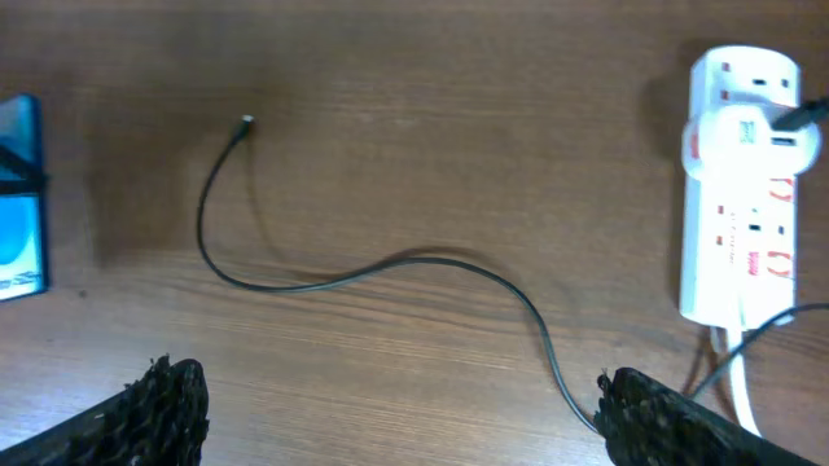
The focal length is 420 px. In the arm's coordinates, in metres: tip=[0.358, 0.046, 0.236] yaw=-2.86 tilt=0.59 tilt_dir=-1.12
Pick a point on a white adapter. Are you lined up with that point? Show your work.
White adapter: at (746, 159)
Where the gripper would land: (445, 322)
Gap right in the picture ≈ 0.200 m
Gap up in the picture ≈ 0.110 m
Picture right, in the arm's axes = (cos(yaw), sin(yaw)) = (cos(-2.86), sin(-2.86)) = (-0.961, -0.278)
Picture up, in the arm's axes = (-sin(yaw), cos(yaw)) = (0.278, -0.961)
Move = gap right × picture right + gap up × picture up = 0.200 × (-0.961, -0.278) + 0.110 × (0.278, -0.961) = (-0.162, -0.161) m
New position = tip + move = (0.358, 0.046) + (-0.162, -0.161) = (0.196, -0.115) m
Length of the move = √((-0.162)² + (-0.161)²) = 0.228 m
Lined up (within 0.02 m)? 0.228 ≥ 0.02, so no
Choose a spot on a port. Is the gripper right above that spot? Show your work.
Port: at (781, 141)
Where the gripper would land: (445, 322)
Gap right in the picture ≈ 0.219 m
Gap up in the picture ≈ 0.120 m
Picture right, in the arm's axes = (cos(yaw), sin(yaw)) = (cos(-2.86), sin(-2.86)) = (-0.961, -0.278)
Picture up, in the arm's axes = (-sin(yaw), cos(yaw)) = (0.278, -0.961)
Move = gap right × picture right + gap up × picture up = 0.219 × (-0.961, -0.278) + 0.120 × (0.278, -0.961) = (-0.177, -0.176) m
New position = tip + move = (0.358, 0.046) + (-0.177, -0.176) = (0.181, -0.130) m
Length of the move = √((-0.177)² + (-0.176)²) = 0.250 m
Lined up (within 0.02 m)? 0.250 ≥ 0.02, so no
